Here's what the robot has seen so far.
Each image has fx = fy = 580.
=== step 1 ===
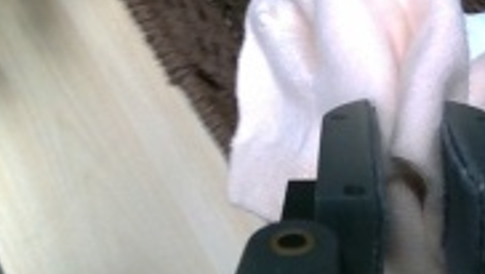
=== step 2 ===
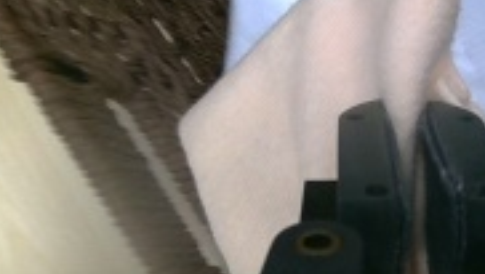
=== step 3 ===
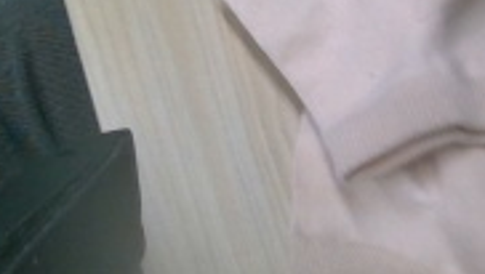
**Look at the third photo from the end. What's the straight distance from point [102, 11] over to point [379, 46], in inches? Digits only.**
11.4

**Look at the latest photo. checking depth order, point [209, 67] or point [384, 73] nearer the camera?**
point [384, 73]

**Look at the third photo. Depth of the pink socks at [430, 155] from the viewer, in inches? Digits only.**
6.7

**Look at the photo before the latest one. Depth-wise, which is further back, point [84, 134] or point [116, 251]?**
point [116, 251]

